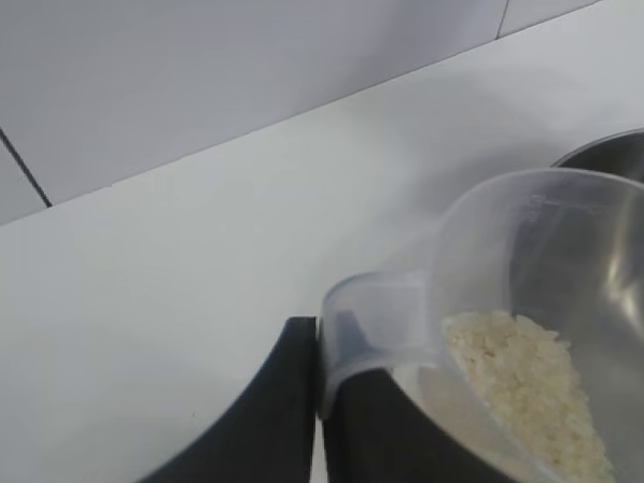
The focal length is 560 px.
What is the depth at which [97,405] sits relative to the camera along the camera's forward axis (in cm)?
29.8

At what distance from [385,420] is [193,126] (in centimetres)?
35.6

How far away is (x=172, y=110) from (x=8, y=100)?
0.10 m

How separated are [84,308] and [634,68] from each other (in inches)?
18.02

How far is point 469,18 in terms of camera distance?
18.26 inches

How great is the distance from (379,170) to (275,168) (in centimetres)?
7.6

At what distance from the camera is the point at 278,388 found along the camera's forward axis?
8.9 cm

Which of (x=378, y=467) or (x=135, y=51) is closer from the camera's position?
(x=378, y=467)

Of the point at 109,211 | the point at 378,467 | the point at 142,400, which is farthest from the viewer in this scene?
the point at 109,211

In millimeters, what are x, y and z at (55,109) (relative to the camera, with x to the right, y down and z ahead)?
(-162, -81, 341)

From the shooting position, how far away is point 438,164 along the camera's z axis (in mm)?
402

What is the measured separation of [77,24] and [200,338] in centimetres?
18.9

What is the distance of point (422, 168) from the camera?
400 mm

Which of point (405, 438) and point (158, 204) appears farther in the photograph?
point (158, 204)

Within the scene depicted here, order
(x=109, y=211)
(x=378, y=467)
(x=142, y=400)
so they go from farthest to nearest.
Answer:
(x=109, y=211), (x=142, y=400), (x=378, y=467)

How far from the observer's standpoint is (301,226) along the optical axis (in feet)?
1.21

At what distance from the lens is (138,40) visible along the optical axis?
0.33 metres

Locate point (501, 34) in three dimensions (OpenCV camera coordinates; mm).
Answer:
(164, -189, 502)

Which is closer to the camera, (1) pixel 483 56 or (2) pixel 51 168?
(2) pixel 51 168

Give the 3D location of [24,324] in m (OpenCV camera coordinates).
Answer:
(-0.175, 0.049, 0.333)

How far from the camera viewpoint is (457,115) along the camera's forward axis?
435mm

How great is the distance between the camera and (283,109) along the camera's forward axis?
434 millimetres

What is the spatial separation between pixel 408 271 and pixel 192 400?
0.479 feet
